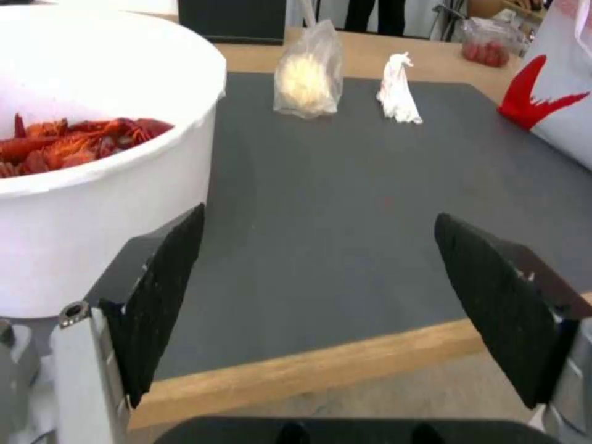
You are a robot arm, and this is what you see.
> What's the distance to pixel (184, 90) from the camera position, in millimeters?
279
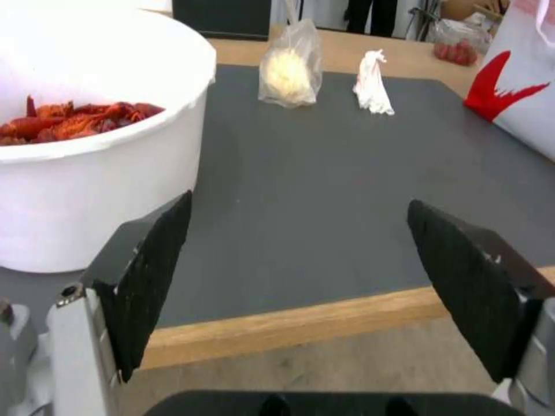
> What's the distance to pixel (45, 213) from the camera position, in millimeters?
160
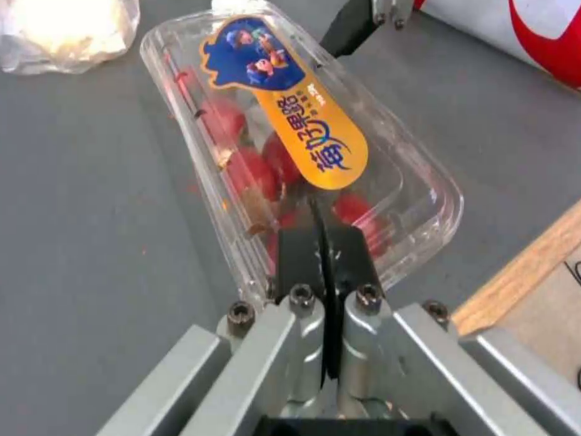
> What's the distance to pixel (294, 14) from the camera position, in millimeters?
342
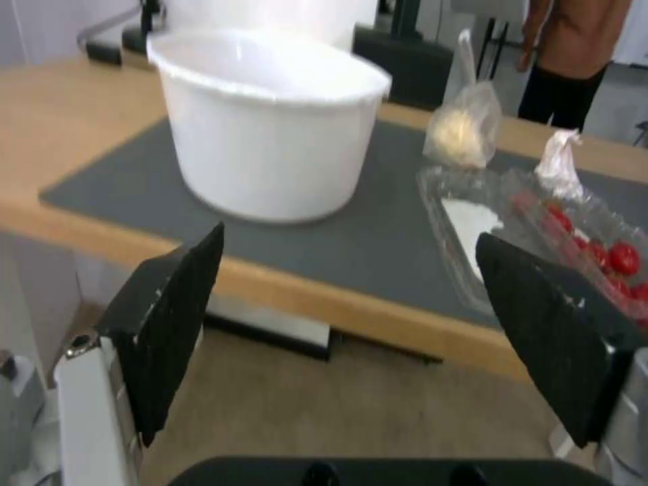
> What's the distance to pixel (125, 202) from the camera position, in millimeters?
277
